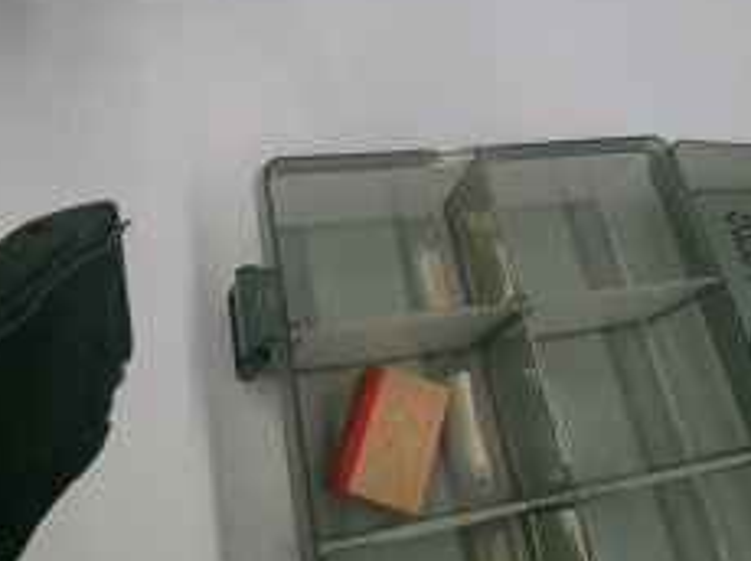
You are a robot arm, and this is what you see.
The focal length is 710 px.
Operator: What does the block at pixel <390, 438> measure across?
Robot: 2.5 cm.
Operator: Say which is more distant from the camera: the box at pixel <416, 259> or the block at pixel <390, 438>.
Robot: The box.
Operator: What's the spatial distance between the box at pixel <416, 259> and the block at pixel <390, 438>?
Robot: 6.3 cm.
